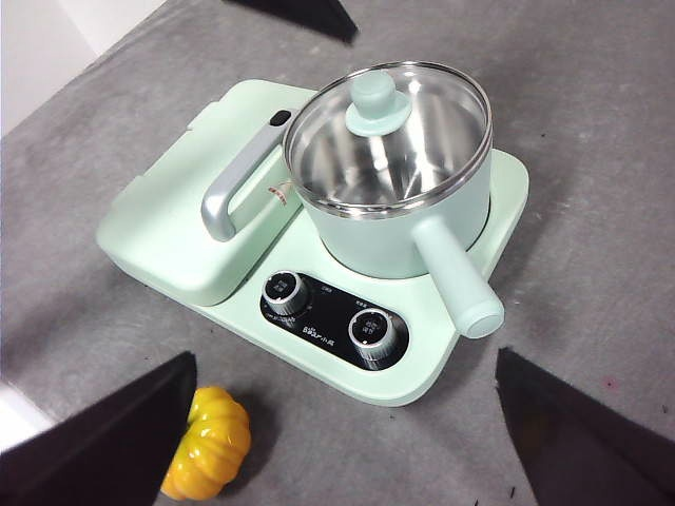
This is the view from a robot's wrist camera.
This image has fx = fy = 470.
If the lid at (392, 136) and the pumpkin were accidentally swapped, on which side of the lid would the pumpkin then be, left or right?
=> right
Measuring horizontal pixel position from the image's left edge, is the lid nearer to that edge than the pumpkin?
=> no
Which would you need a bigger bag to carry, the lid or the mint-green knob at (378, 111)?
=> the lid
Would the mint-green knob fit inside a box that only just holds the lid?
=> yes
